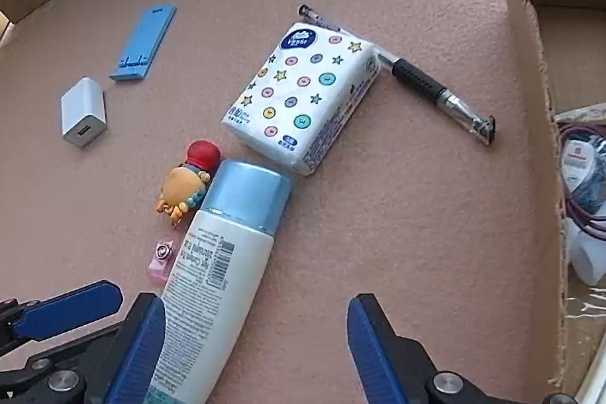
### Should a gripper that must stay clear of the white charger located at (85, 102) avoid moving right from the pale blue cap located at (250, 195), as seen by the camera?
no

### Suppose the pale blue cap located at (250, 195) and the white charger were aligned directly in front of the lens, one behind the other. Which would hide the other, the pale blue cap located at (250, 195) or the white charger?
the pale blue cap

### After rotating the image a quarter turn to the left, would the pale blue cap located at (250, 195) sit above or below the white charger?
above

### Stretching a string straight from the camera to each, which of the white charger or the pale blue cap located at (250, 195) needs less string?
the pale blue cap

### If y coordinates were measured upward from the bottom edge of the photo, which of the pale blue cap located at (250, 195) or the white charger would have the larger y?
the white charger

